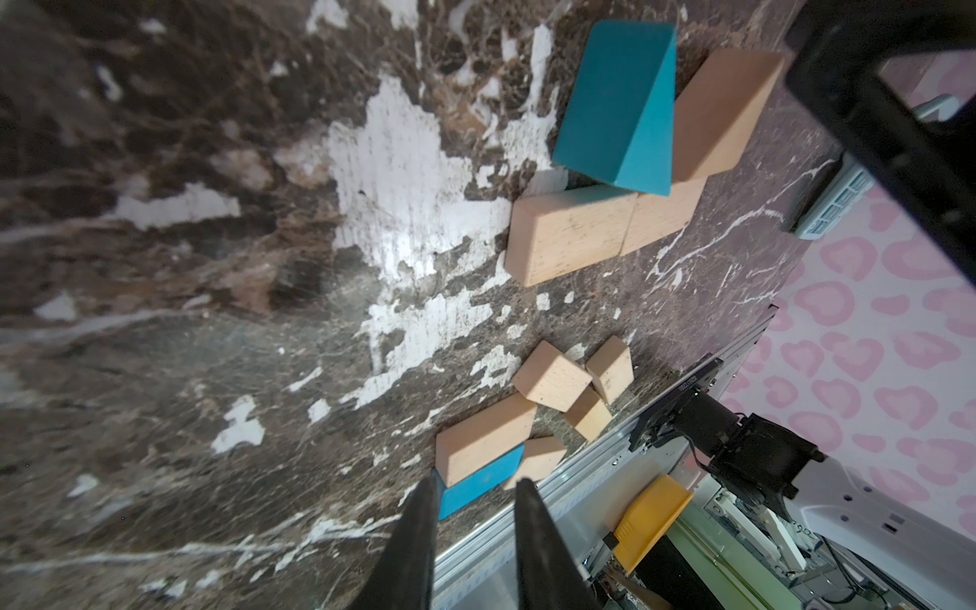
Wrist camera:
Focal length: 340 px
### Seen from my wrist camera, is the teal block at (615, 141) above or below my line, and how far? Tell me briefly.
Looks like 8.3 centimeters up.

### Is the pointing axis of your fingers within 4 centimeters of the tan rectangle at (476, 441)?
no

### Forward gap along the gripper's axis between gripper tips and the tan rectangle at (476, 441)? Tell me briefly.
Around 6.6 centimeters forward.

### How far is the tan triangle at (720, 102) from the end of the gripper fingers? Answer in a sentence.
The tan triangle at (720, 102) is 17.1 centimeters away.

